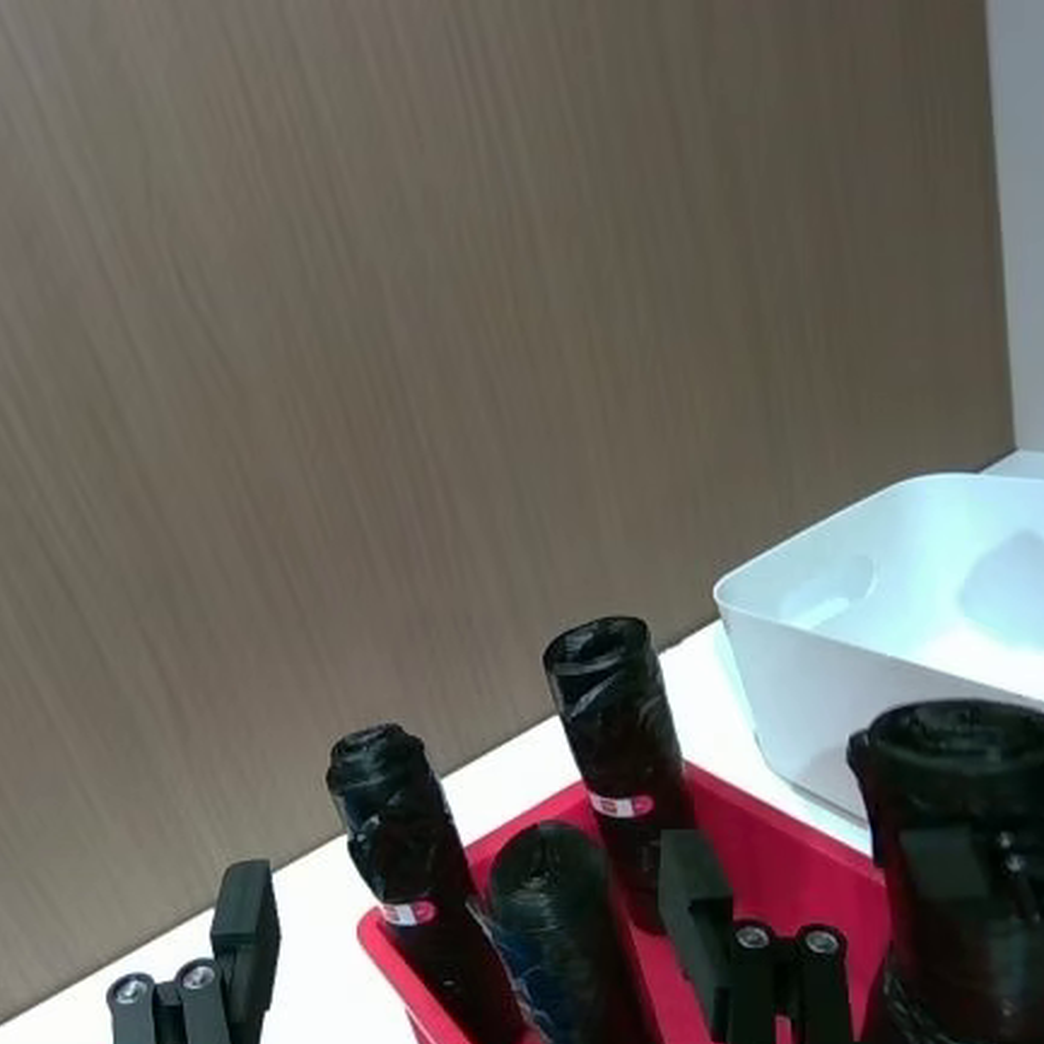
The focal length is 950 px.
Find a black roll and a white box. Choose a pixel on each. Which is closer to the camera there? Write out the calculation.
Black roll: pixel (406, 845), depth ≈ 36.3 cm
White box: pixel (951, 584), depth ≈ 58.6 cm
Compare the depths: 36.3 < 58.6
Answer: black roll
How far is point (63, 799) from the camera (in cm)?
52.8
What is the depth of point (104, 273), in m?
0.490
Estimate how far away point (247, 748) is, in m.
0.574
